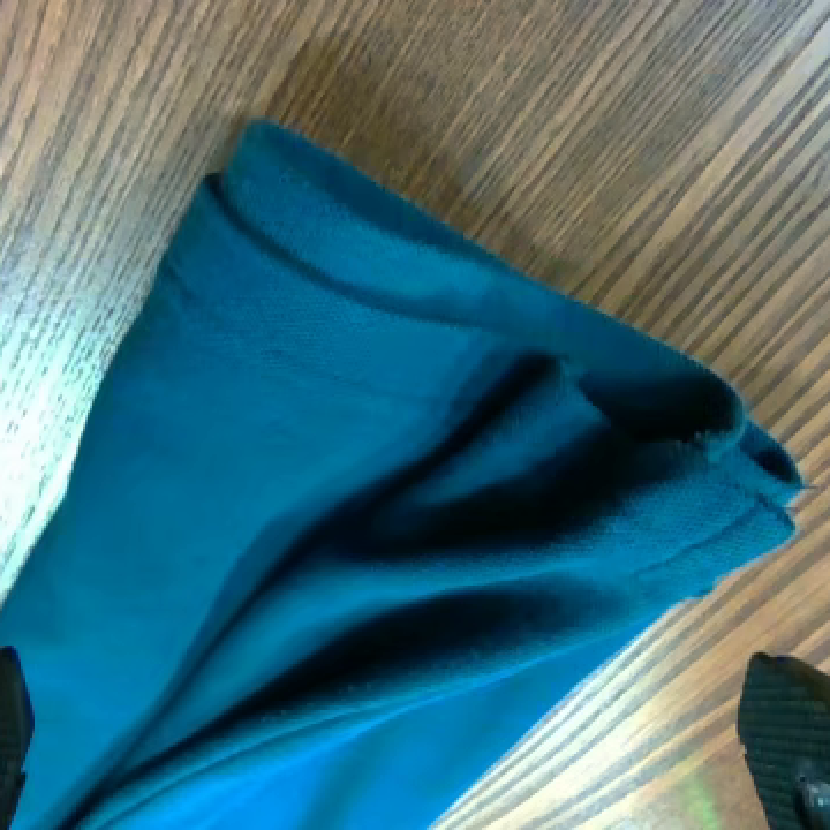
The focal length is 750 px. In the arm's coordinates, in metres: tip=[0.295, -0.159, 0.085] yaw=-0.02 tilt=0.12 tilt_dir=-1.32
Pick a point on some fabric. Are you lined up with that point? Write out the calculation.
Fabric: pixel (416, 480)
Spot straight below the gripper: (391, 386)
Error right in the picture ≈ 0.007 m
Error up in the picture ≈ -0.027 m
Picture right, in the arm's axes = (cos(yaw), sin(yaw)) = (cos(-0.02), sin(-0.02)) = (1.000, -0.020)
Picture up, in the arm's axes = (-sin(yaw), cos(yaw)) = (0.020, 1.000)
Move = error right × picture right + error up × picture up = 0.007 × (1.000, -0.020) + (-0.027) × (0.020, 1.000) = (0.006, -0.027) m
Goal = tip + move = (0.295, -0.159) + (0.006, -0.027) = (0.301, -0.186) m
Length of the move = √(0.006² + (-0.027)²) = 0.028 m
Lined up (within 0.02 m)? 0.028 ≥ 0.02, so no
